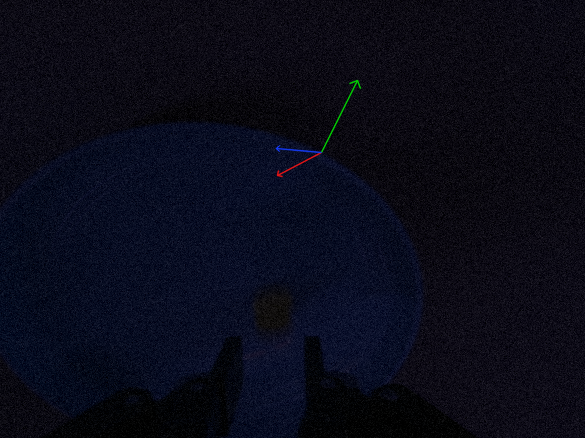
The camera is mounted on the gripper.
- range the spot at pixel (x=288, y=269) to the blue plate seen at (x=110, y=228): 0.084m.
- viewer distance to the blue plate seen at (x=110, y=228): 0.157m.
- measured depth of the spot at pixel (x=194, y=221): 0.161m.
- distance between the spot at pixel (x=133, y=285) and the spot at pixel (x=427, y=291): 0.155m.
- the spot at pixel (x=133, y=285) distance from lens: 0.175m.
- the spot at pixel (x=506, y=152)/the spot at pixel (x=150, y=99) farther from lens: The spot at pixel (x=506, y=152).
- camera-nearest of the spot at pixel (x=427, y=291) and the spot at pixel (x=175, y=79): The spot at pixel (x=175, y=79).
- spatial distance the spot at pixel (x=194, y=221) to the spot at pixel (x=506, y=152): 0.146m.
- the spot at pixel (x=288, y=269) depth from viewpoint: 0.178m.
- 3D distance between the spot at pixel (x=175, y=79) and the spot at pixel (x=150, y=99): 0.013m.
